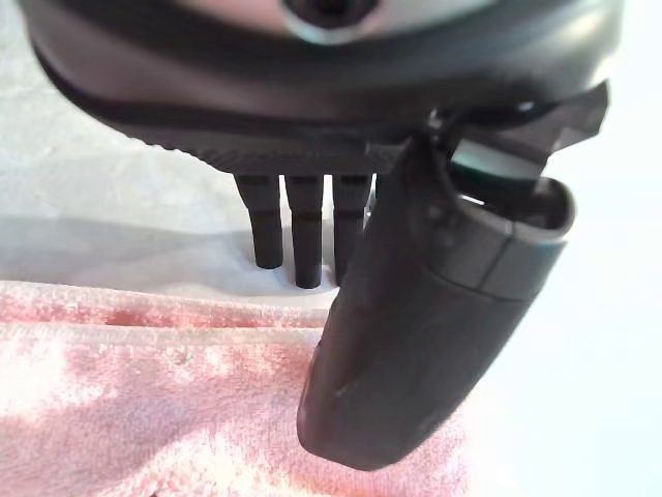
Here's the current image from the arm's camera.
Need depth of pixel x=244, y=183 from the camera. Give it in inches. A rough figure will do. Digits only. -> 4
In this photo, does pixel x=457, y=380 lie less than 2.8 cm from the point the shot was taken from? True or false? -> false
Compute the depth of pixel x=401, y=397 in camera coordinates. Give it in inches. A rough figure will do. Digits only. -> 3
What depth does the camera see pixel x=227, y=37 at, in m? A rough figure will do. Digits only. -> 0.05
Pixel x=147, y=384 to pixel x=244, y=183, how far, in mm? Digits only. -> 76
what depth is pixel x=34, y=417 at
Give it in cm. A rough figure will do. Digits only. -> 10
